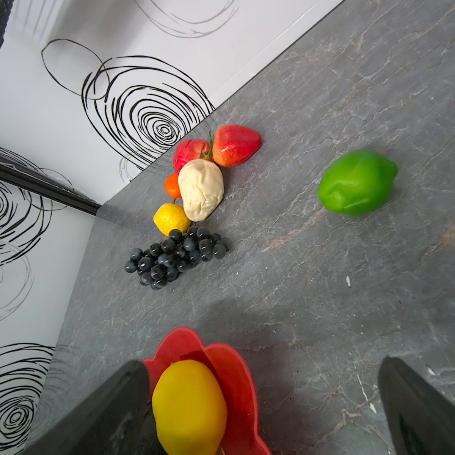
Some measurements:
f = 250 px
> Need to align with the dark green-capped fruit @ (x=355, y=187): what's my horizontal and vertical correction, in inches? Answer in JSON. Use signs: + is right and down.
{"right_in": 2.9, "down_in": -0.8}
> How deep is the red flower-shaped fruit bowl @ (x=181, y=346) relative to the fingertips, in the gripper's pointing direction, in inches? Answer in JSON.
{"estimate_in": 5.2}
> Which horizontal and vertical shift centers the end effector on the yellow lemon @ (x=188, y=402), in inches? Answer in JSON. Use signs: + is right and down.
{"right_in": -2.7, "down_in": 5.7}
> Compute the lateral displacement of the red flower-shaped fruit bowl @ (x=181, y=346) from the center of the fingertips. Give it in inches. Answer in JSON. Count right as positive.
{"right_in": -3.6}
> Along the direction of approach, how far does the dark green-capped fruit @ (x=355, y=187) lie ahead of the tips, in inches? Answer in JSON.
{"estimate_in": 5.5}
